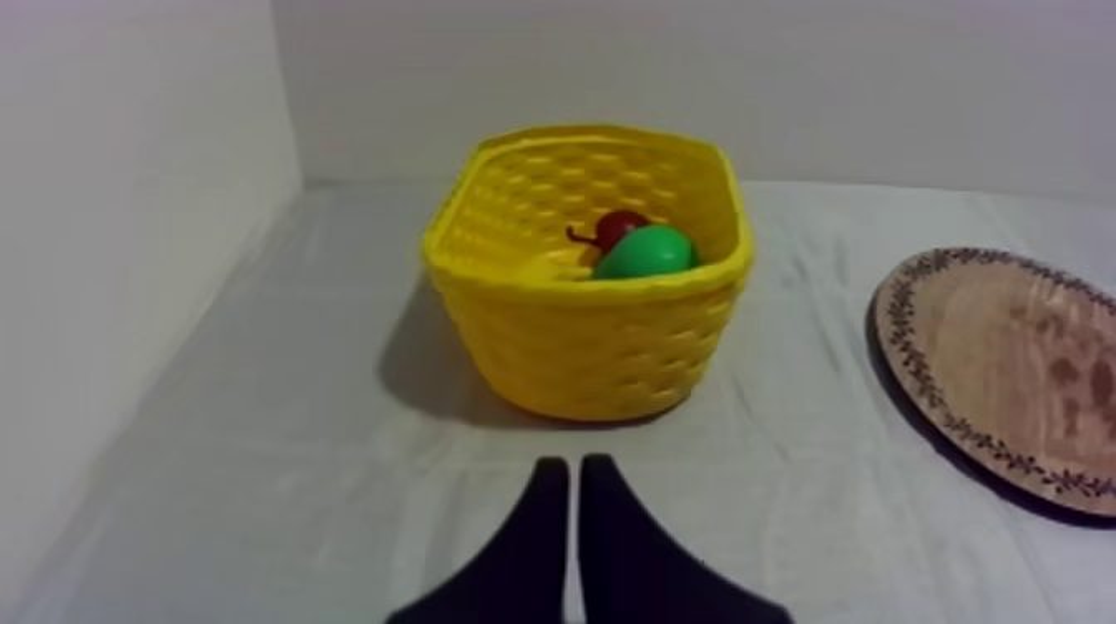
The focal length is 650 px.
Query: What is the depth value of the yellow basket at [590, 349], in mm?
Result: Around 337 mm.
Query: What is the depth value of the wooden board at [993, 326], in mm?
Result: Around 431 mm.
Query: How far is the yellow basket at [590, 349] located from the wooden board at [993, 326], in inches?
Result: Roughly 13.7 in in a straight line.
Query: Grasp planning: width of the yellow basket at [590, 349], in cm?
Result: The yellow basket at [590, 349]: about 16.8 cm.
